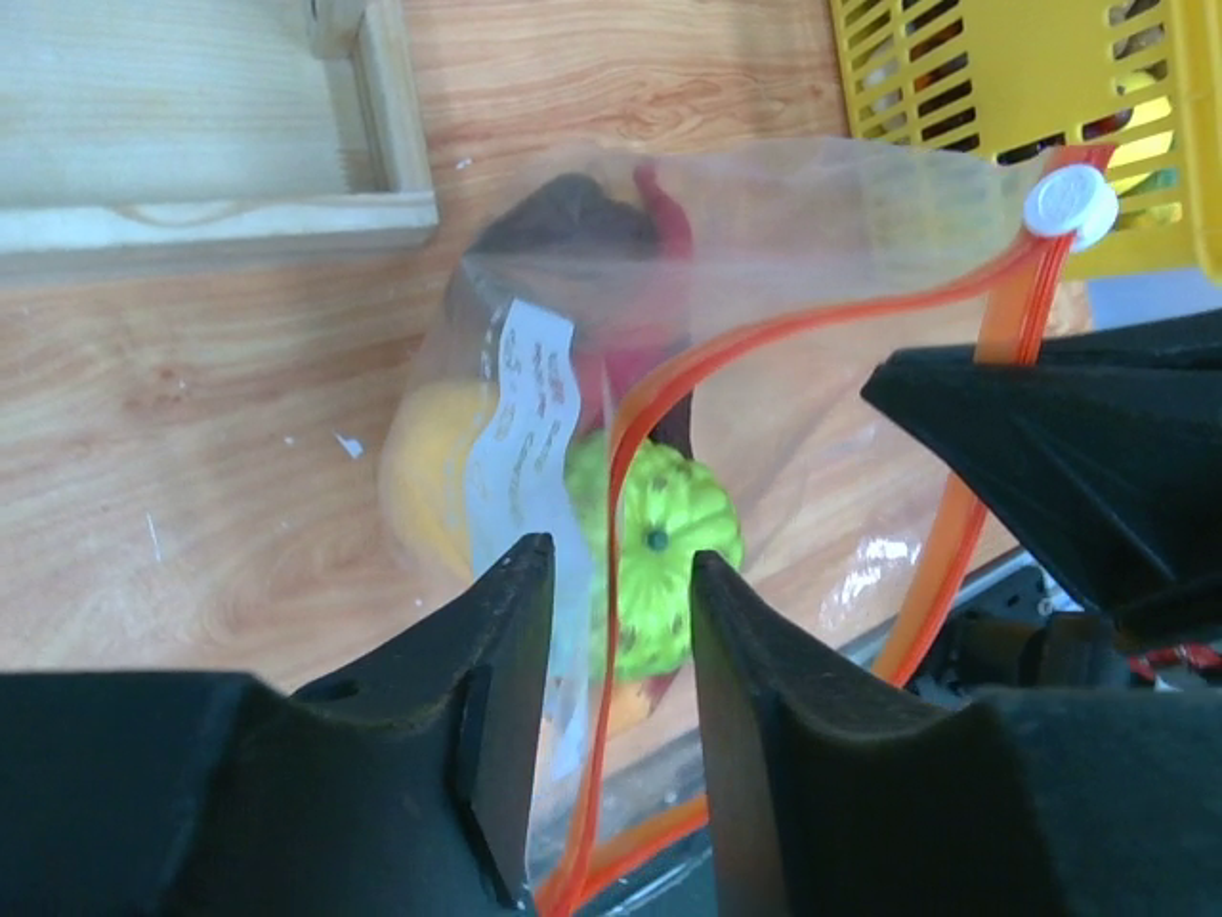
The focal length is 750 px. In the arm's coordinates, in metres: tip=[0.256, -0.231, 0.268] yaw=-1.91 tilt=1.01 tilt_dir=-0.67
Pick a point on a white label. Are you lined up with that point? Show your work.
White label: pixel (516, 467)
Spot straight below the gripper: (555, 548)
Gap right in the picture: about -0.005 m
Gap up in the picture: about 0.020 m
Picture right, in the arm's axes = (cos(yaw), sin(yaw)) = (cos(-1.91), sin(-1.91)) = (-0.333, -0.943)
Picture up, in the arm's axes = (-sin(yaw), cos(yaw)) = (0.943, -0.333)
Move = gap right * picture right + gap up * picture up = -0.005 * (-0.333, -0.943) + 0.020 * (0.943, -0.333) = (0.021, -0.002) m
Target = tip + move = (0.256, -0.231) + (0.021, -0.002) = (0.277, -0.233) m
Distance to move = sqrt(0.021^2 + (-0.002)^2) = 0.021 m
Lined up (within 0.02 m)? 0.021 >= 0.02, so no
